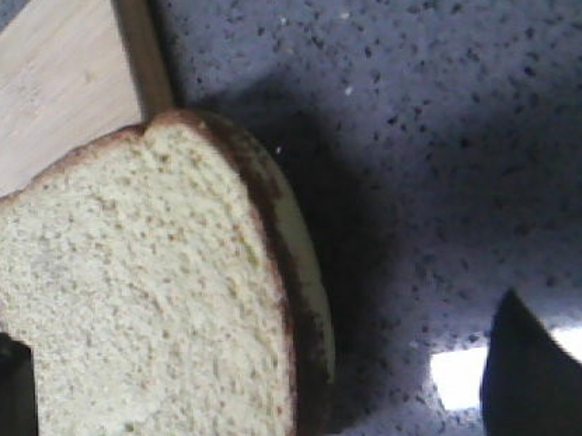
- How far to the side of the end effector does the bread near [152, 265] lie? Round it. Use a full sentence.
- The lateral offset of the bread near [152, 265] from the gripper fingertips is 3 cm left.
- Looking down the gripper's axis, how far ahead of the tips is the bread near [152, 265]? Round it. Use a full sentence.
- Measured along the approach axis, the fingertips are short of the bread near [152, 265] by 8 cm.
